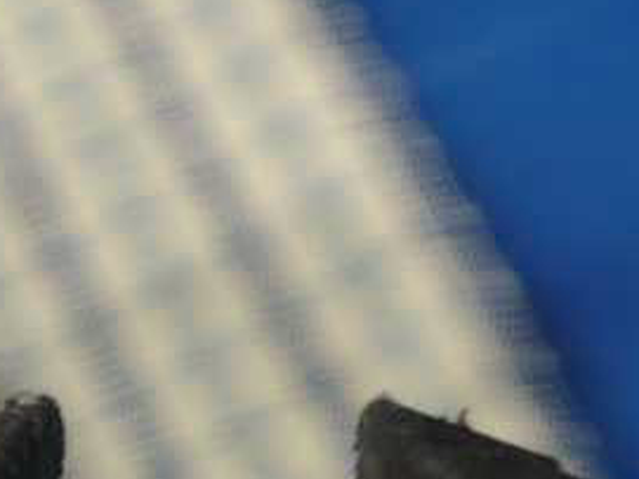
Please report the distance between the lens and the towel at pixel 31,180.
about 24.9 cm
What's the camera's distance to the point at 284,95?
about 25.0 cm
How much is the distance from the towel at pixel 31,180 to the point at 34,211?
about 0.5 cm
